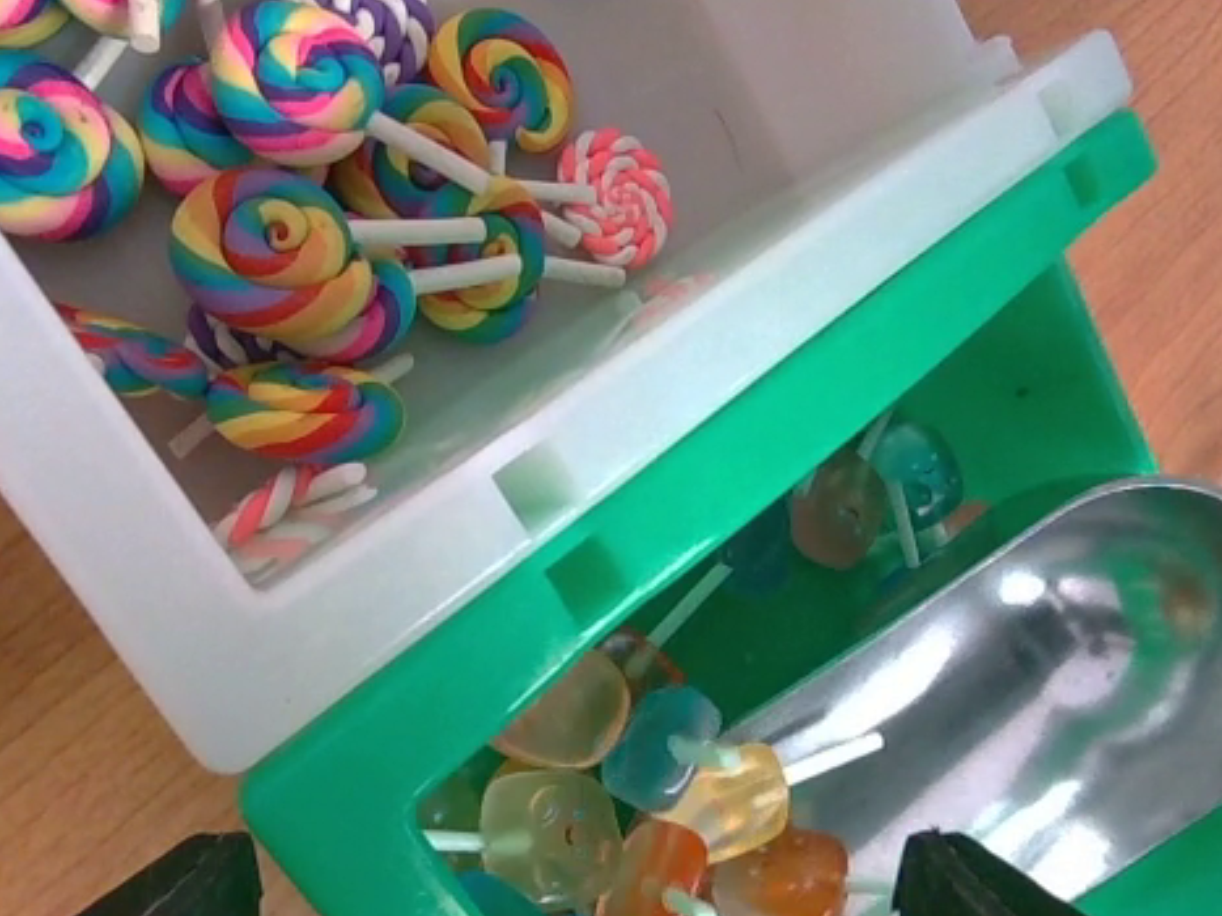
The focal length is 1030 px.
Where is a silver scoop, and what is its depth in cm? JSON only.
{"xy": [1110, 676], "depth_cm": 16.8}
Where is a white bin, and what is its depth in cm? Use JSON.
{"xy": [825, 108], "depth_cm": 19.2}
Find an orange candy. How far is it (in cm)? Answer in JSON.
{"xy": [663, 859], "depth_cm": 14.8}
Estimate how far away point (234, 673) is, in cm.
7.9
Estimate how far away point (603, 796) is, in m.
0.151
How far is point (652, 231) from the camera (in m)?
0.186
